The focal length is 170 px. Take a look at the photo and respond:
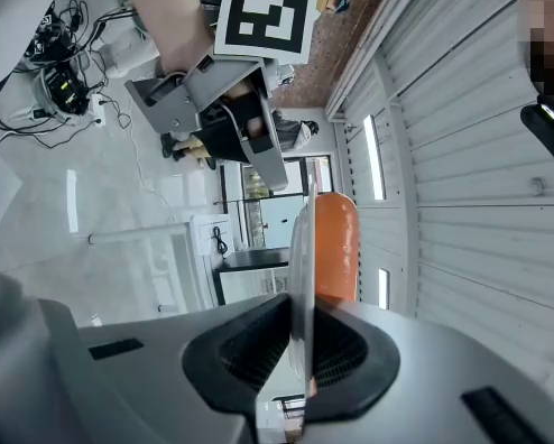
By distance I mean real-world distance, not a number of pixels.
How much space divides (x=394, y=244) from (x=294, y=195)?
2073mm

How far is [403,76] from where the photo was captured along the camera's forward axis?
1367 mm

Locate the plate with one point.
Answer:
(302, 261)

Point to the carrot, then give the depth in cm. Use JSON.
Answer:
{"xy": [335, 244], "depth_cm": 12.0}

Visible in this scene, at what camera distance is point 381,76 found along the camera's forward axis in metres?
1.570

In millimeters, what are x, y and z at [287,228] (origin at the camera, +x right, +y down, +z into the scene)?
(210, 125, 3357)

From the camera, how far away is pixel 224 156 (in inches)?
7.81

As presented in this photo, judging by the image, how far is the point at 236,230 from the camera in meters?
3.516

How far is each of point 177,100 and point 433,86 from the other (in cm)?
230.0

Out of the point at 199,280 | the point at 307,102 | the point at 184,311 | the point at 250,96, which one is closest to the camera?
the point at 250,96

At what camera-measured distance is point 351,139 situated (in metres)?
3.138

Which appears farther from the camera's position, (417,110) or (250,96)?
(417,110)

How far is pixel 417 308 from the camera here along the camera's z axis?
174.3 cm

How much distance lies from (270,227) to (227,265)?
2.500 m

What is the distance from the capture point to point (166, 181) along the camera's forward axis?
170.4 centimetres

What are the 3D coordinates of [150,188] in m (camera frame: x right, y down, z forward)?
(-1.235, -0.303, 1.453)

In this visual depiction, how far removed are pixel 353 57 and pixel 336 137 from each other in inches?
72.29

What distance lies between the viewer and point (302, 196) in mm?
3318

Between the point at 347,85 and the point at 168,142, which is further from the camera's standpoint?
the point at 347,85
